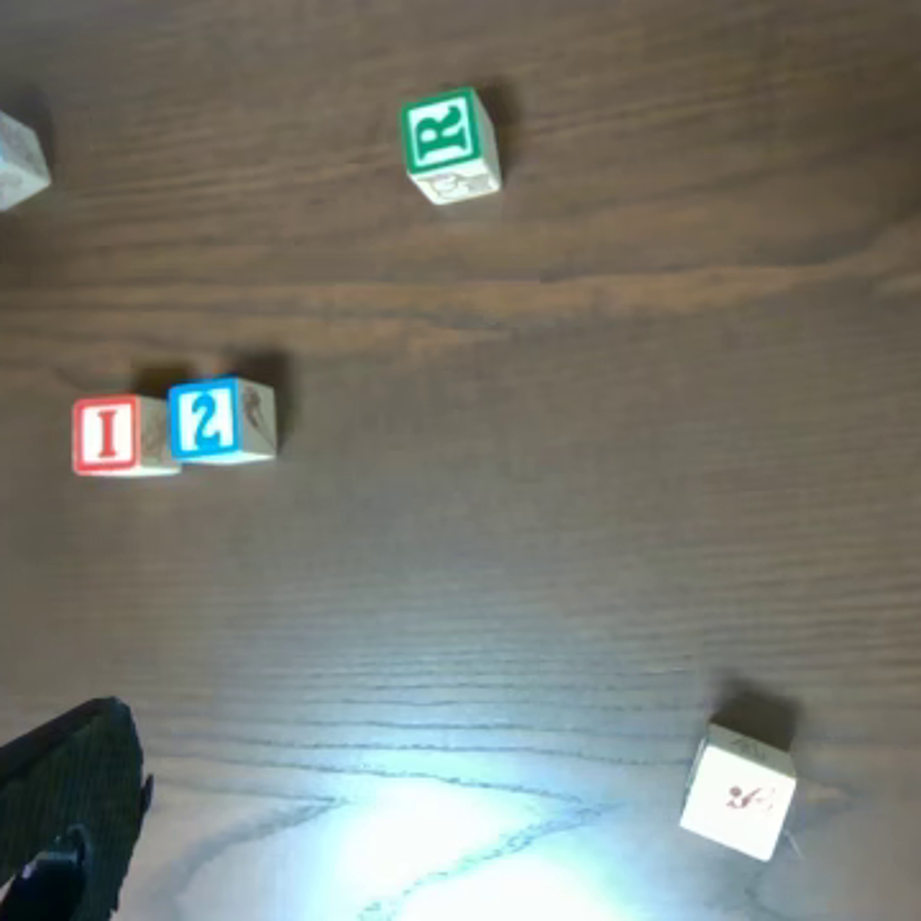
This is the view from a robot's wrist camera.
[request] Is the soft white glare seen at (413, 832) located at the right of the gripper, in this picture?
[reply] no
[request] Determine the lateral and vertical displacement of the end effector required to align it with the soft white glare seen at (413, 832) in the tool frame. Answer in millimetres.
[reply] You'd move 48 mm left and 197 mm down.
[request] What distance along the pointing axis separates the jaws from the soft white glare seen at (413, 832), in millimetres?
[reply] I'd say 162 mm.
